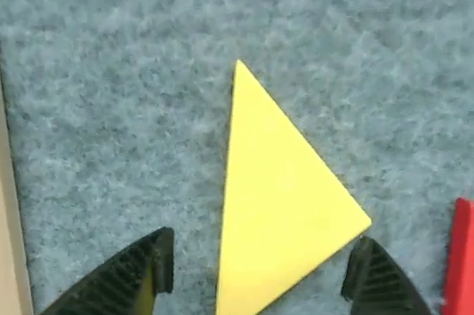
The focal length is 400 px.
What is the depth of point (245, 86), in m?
0.124
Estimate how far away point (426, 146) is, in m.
0.132
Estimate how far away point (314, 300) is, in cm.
14.5
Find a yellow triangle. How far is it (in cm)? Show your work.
Position in the image: (291, 215)
Endpoints: (225, 201), (364, 211)
Size in the image = sqrt((364 - 225)**2 + (211 - 201)**2) = 139 px
Real size ~ 4.4 cm
Distance from the camera = focal length * real size / size in the image = 400 * 4.4 / 139 = 12.7 cm
